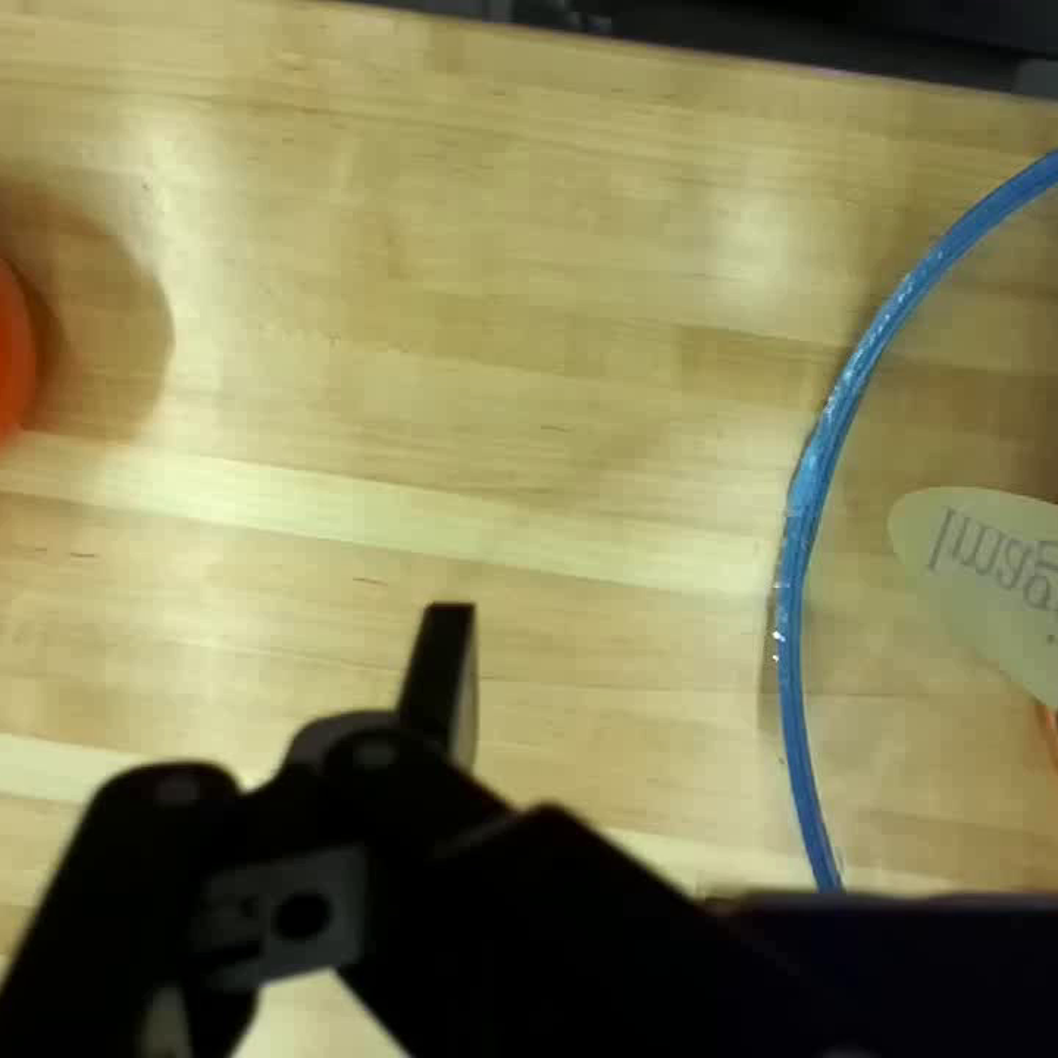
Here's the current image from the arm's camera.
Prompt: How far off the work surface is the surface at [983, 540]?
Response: Around 11.0 cm

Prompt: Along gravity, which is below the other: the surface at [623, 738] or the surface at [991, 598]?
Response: The surface at [623, 738]

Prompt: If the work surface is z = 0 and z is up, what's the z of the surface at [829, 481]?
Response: Around 1.9 cm

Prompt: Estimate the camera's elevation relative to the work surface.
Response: Around 42.6 cm

